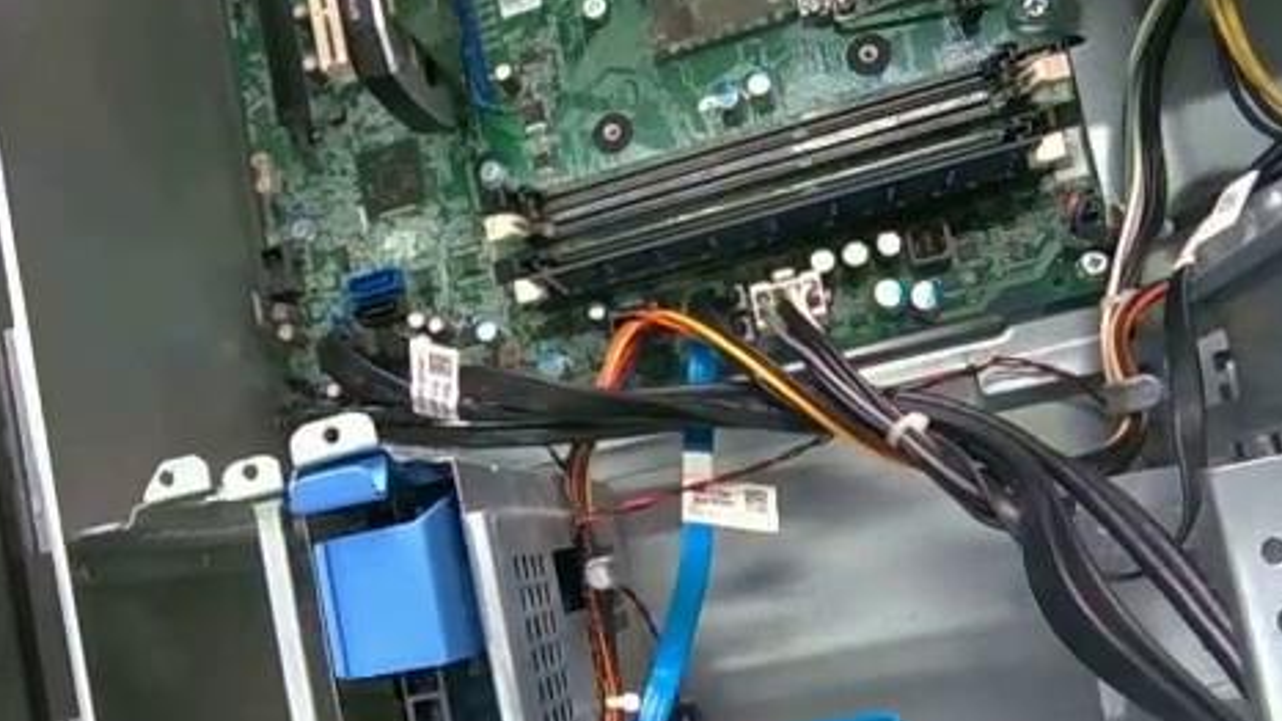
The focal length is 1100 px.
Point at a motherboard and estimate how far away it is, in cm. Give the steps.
Location: (568, 86)
Edges: (247, 119), (1068, 72)
Span in pixels = sqrt((1068 - 247)^2 + (119 - 72)^2) = 822 px
Actual span ≈ 24.7 cm
Depth = focal length * actual span / span in pixels = 1100 * 24.7 / 822 = 33.1 cm
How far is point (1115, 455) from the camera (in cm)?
26.3
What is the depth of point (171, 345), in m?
0.29
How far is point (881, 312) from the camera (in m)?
0.30
